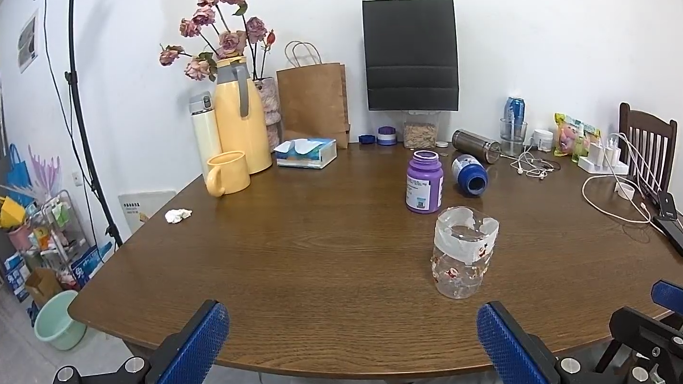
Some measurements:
<question>Is the yellow mug found to the left or right of the purple bottle in this wrist-cam image?
a. right
b. left</question>
<answer>b</answer>
<question>Does the purple bottle exceed the width that fits between gripper fingers opened to 0.04 metres?
a. Yes
b. No</question>
<answer>a</answer>
